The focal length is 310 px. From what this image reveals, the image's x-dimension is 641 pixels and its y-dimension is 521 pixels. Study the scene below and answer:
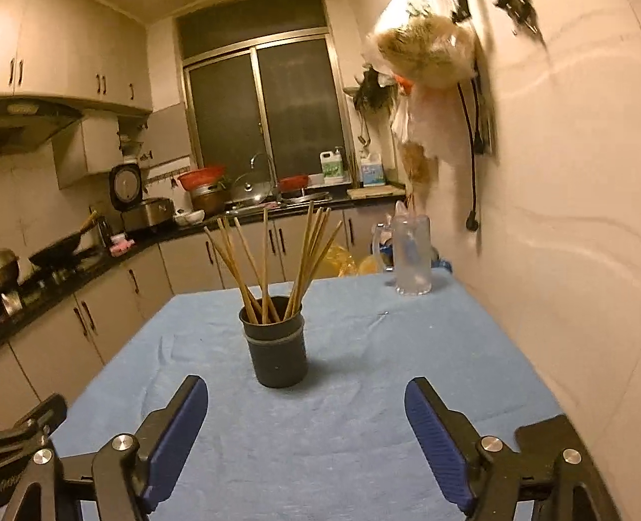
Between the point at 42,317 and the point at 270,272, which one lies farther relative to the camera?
the point at 270,272

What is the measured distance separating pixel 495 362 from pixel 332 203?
51.25 inches

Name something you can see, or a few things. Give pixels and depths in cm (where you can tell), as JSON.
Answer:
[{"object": "glass mug", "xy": [408, 256]}, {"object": "blue cloth", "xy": [362, 451], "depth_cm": 26.5}, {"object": "dark grey cup", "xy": [276, 347], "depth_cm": 35.9}]

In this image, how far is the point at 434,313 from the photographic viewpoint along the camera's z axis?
20.45 inches

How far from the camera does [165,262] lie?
1.682 metres

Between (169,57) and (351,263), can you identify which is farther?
(169,57)

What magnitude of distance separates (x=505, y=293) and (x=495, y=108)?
0.429 m

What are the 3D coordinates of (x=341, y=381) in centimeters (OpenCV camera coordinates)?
(2.8, 15.7, 38.1)

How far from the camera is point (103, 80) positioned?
1279mm

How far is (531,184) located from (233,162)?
6.618 ft

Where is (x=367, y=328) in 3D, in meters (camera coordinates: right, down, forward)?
(0.079, 0.112, 0.498)

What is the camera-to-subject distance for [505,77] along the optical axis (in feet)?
1.513

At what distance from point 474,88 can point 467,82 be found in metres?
0.038

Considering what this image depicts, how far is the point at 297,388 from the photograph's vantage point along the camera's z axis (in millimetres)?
375

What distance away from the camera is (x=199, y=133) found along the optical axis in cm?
204.7

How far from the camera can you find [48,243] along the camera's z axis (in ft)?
4.041

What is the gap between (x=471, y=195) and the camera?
77.4cm
